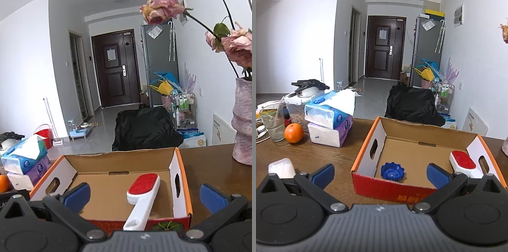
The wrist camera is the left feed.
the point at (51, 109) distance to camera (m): 2.70
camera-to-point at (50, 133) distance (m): 2.84
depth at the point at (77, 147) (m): 2.60
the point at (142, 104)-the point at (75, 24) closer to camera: point at (75, 24)
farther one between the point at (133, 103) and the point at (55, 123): point at (133, 103)
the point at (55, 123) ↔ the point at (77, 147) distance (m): 0.63
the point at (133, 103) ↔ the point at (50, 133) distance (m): 2.61
